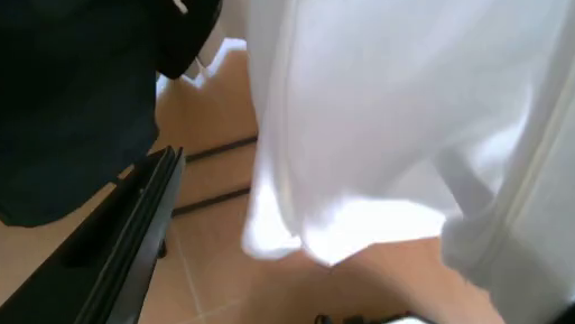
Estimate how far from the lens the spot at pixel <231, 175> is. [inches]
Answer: In this image, the depth of the spot at pixel <231, 175> is roughly 48.3 in.
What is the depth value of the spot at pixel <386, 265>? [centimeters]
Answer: Relative to the camera, the spot at pixel <386, 265> sits at a depth of 111.6 cm.
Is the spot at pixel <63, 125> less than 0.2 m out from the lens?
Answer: no
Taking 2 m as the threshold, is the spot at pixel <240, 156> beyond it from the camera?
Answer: no
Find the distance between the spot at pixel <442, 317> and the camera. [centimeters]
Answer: Looking through the camera, the spot at pixel <442, 317> is about 105.7 cm away.
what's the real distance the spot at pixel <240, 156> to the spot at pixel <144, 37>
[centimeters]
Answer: The 3D distance between the spot at pixel <240, 156> and the spot at pixel <144, 37> comes to 78.0 cm.
